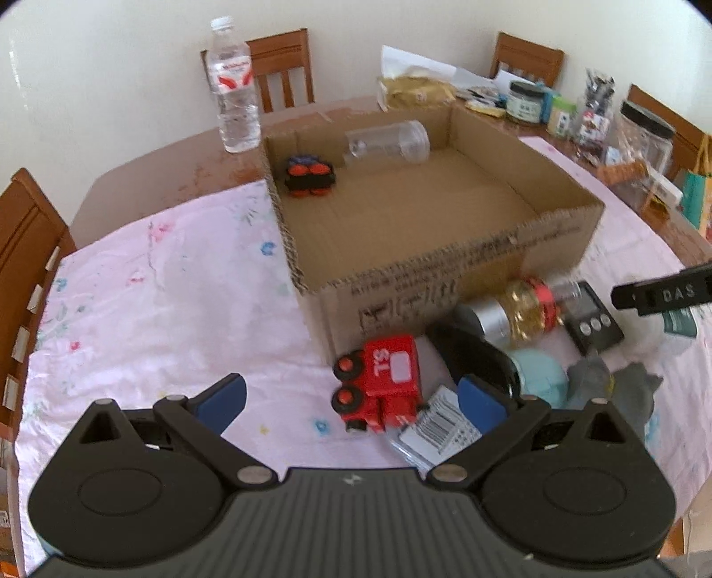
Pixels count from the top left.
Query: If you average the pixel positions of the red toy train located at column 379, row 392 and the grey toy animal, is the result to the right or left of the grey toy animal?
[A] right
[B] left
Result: [B] left
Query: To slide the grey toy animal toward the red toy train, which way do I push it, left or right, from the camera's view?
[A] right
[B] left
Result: [B] left
